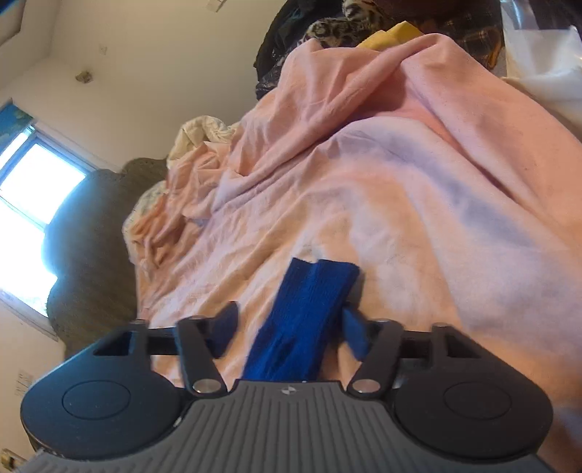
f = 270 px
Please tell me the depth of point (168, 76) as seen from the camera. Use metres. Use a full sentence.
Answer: Point (168, 76) is at a depth of 1.619 metres.
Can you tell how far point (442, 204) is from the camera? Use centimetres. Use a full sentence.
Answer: In this image, the depth of point (442, 204) is roughly 9.8 centimetres.
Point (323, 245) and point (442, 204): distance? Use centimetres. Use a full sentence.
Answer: The distance separating point (323, 245) and point (442, 204) is roughly 8.0 centimetres.
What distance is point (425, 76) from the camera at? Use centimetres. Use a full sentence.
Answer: Point (425, 76) has a depth from the camera of 11.7 centimetres.
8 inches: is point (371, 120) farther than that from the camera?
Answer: no
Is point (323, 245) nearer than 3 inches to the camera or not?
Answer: no
